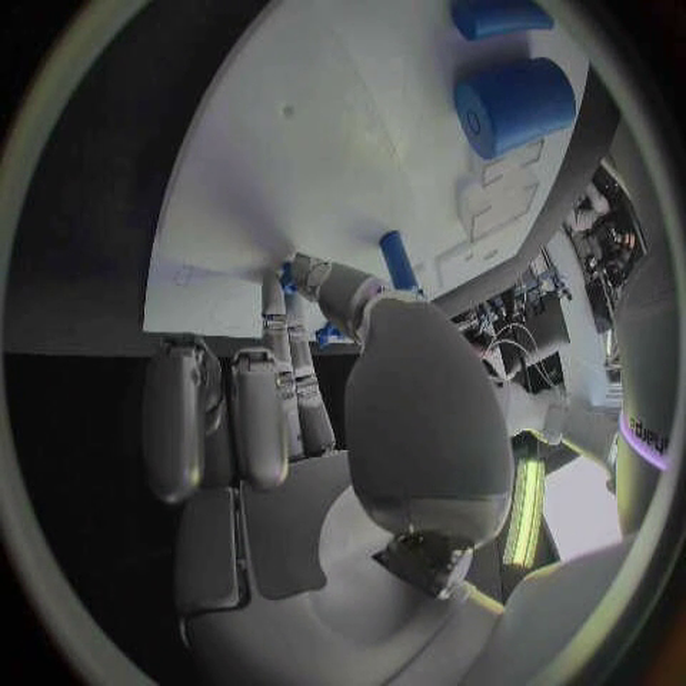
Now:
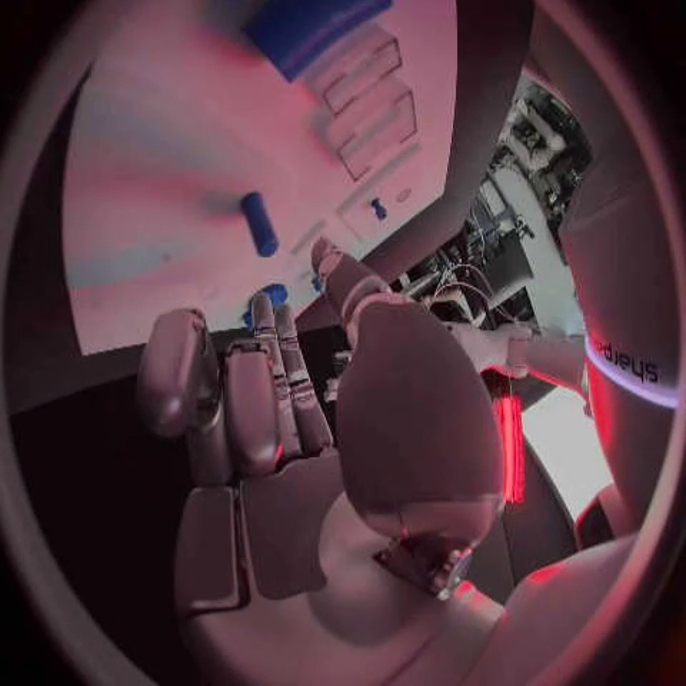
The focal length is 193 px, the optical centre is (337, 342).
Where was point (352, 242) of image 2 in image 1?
[434, 285]
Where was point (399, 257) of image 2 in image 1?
[457, 304]
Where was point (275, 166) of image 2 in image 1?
[418, 207]
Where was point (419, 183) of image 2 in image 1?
[502, 246]
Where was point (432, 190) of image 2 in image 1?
[509, 252]
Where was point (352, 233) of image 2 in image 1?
[437, 278]
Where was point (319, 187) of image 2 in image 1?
[437, 236]
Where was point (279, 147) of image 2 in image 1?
[429, 192]
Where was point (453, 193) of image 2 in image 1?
[521, 255]
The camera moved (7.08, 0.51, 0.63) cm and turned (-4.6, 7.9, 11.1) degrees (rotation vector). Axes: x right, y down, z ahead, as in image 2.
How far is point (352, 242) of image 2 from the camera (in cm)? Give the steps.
Same point in image 1: (434, 285)
Lens distortion: too large to triangulate
Estimated depth ≈ 27.1 cm
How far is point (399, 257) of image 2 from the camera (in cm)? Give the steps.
Same point in image 1: (457, 304)
Lens distortion: too large to triangulate
Estimated depth ≈ 48.1 cm
